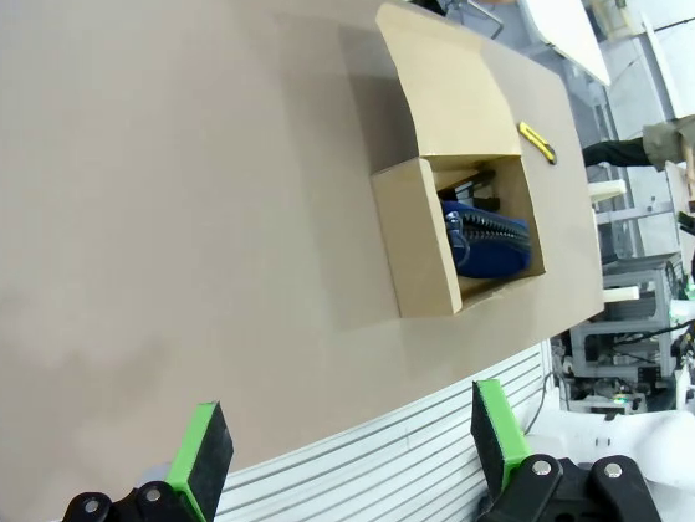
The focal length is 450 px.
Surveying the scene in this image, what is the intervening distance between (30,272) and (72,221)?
0.189 feet

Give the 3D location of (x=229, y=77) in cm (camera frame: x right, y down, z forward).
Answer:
(-12.5, -19.7, 44.5)

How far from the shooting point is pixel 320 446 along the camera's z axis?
61.3 centimetres

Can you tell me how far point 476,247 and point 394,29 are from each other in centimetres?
29.6

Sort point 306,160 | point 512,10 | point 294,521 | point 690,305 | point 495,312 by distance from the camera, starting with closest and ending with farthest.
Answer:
point 306,160
point 294,521
point 495,312
point 690,305
point 512,10

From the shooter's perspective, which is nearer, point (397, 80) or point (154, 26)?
point (154, 26)

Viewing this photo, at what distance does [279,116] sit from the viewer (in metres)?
0.477

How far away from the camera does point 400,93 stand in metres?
0.606

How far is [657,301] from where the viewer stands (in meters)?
2.094

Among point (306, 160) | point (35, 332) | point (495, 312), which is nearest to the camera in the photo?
point (35, 332)

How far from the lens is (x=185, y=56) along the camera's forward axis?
0.414m

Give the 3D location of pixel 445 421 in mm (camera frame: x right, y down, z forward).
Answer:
(181, 294, 779)

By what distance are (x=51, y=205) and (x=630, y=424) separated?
3.431 feet

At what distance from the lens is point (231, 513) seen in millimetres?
516

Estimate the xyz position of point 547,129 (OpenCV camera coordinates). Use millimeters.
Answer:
(439, -290, 899)

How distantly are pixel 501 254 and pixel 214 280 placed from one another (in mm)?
384

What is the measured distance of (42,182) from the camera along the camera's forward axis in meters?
0.321

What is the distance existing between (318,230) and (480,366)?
33.5 centimetres

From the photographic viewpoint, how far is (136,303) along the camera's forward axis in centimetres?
36.4

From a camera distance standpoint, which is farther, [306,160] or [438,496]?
[438,496]

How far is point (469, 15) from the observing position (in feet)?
7.626

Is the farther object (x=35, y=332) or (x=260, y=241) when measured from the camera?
(x=260, y=241)

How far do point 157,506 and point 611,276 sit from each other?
9.166ft
